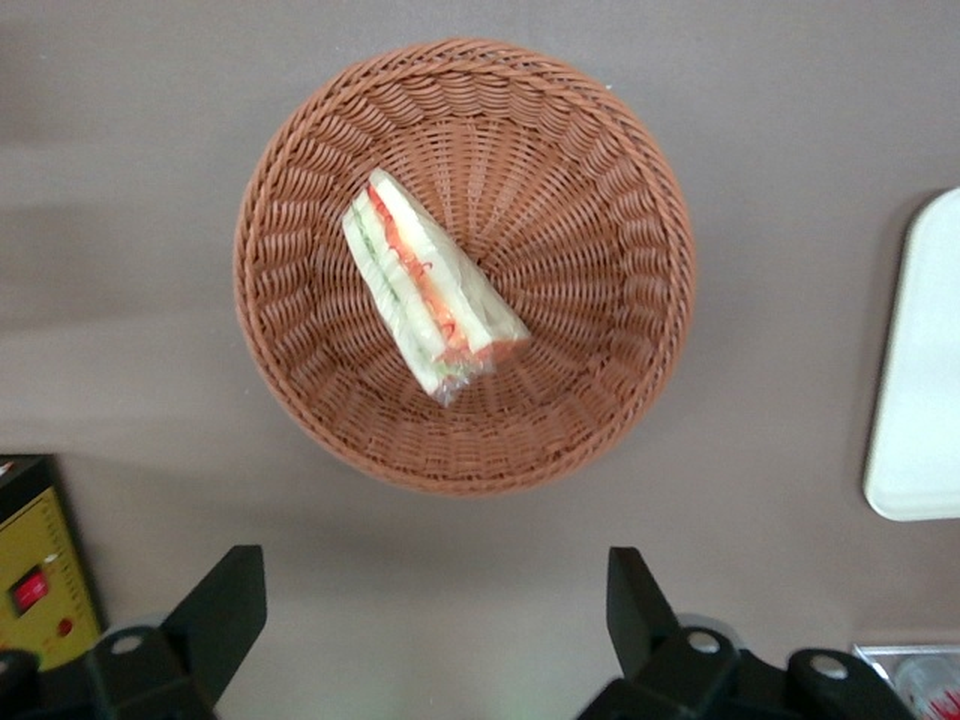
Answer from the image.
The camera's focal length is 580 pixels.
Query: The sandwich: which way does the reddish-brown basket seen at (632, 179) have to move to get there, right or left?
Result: left
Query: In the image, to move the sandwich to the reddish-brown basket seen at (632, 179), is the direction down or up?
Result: up
